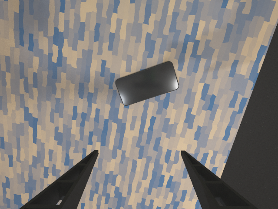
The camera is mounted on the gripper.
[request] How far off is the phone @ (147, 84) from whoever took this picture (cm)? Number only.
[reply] 37.1
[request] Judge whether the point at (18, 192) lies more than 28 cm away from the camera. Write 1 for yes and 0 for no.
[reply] 1
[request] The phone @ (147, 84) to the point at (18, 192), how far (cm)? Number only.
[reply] 55.2
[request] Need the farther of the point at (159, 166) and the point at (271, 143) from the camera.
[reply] point at (271, 143)
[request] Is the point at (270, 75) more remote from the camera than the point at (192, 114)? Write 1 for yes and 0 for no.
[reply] 1
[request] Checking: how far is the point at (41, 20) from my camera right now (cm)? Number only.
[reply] 36.0
